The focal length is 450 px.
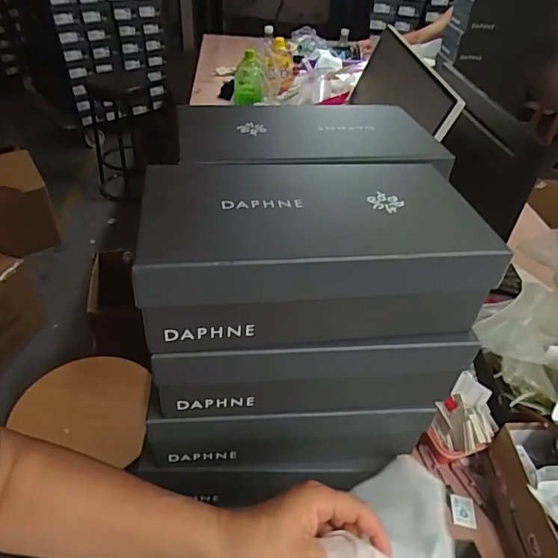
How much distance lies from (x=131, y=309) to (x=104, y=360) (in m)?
0.417

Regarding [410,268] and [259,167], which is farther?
[259,167]

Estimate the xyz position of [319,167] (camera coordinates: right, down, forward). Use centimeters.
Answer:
(4.1, -11.4, 46.5)

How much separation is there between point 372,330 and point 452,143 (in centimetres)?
65.3

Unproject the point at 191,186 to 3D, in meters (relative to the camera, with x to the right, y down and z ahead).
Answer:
(-0.088, -0.093, 0.457)

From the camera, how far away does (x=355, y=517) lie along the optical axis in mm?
352

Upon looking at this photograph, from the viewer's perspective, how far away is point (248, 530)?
33.8 cm

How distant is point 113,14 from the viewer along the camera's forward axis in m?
2.059

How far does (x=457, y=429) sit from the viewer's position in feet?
2.293

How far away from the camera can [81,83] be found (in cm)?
214.1

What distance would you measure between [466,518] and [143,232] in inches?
24.00

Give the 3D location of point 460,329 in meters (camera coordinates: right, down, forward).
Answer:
(0.170, 0.047, 0.425)

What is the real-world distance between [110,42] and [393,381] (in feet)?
7.395

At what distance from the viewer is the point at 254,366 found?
0.403m

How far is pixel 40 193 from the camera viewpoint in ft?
6.150

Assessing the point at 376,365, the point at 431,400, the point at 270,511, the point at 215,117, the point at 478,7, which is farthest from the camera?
the point at 478,7

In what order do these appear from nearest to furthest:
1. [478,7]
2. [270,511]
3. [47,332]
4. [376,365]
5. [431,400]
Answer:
[270,511], [376,365], [431,400], [478,7], [47,332]

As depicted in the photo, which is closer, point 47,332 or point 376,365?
point 376,365

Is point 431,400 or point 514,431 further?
point 514,431

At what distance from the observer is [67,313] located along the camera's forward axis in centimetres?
182.5

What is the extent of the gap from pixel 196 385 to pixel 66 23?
7.108 ft

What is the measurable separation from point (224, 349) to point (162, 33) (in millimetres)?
2457

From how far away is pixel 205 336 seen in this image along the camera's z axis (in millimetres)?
375
